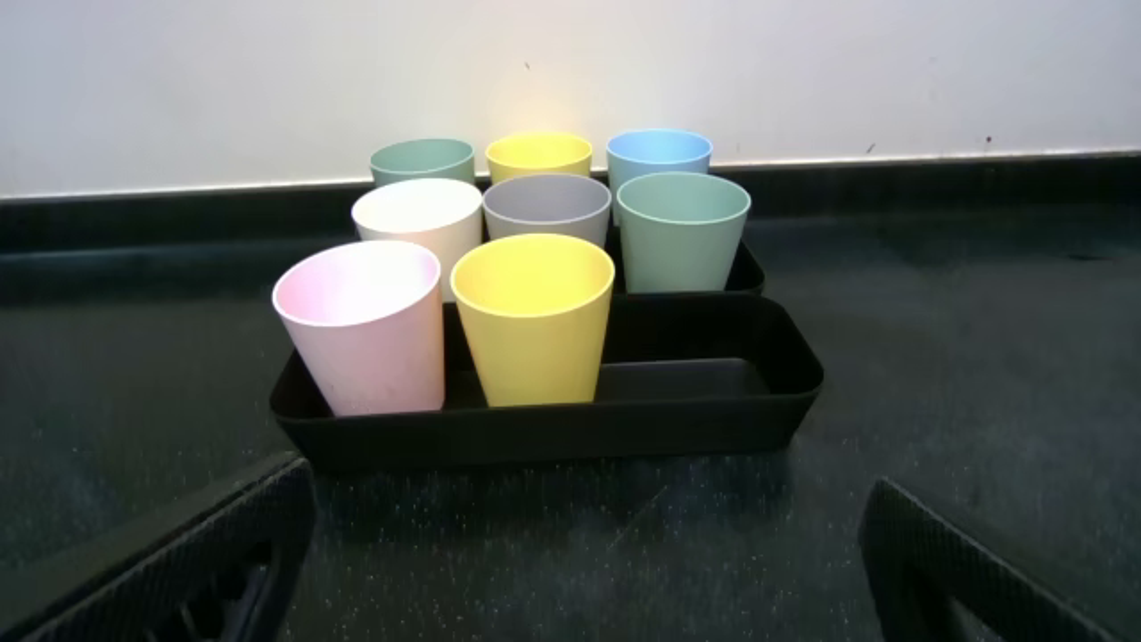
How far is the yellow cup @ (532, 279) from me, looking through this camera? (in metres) 0.304 m
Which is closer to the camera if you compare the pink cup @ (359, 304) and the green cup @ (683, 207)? The pink cup
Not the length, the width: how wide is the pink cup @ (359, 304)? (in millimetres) 67 mm
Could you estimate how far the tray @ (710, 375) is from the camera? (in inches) 13.4 in
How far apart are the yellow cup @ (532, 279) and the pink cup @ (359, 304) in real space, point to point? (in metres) 0.092 m
